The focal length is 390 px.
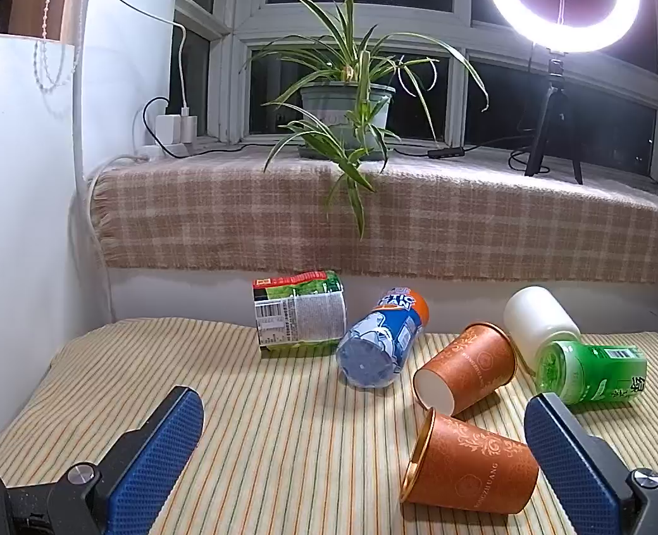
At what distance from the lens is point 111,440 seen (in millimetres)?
281

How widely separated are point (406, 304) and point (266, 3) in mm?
1095

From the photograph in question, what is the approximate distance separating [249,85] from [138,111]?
624mm

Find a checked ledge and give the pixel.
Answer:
(390,223)

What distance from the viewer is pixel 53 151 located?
16.04 inches

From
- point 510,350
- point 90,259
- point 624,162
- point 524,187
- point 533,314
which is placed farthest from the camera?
point 624,162

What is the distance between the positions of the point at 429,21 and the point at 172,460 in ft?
4.159

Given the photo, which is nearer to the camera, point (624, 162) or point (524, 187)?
point (524, 187)

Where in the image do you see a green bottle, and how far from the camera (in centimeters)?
[593,371], 30.1 centimeters

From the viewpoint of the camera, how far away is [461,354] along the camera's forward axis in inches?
12.87

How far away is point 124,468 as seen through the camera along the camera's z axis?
0.067 m

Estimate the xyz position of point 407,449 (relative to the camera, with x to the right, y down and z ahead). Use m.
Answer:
(0.063, 0.151, 0.295)

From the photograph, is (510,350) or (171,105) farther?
(171,105)

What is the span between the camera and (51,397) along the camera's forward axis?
1.048 feet

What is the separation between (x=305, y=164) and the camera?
0.480m

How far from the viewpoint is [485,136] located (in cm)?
115.5

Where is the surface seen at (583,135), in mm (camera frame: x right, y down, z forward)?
(898, -488, 1120)

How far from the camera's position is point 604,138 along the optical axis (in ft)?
3.654

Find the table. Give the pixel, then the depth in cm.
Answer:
(245, 515), 23.1 cm

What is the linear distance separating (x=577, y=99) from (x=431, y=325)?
1.144m
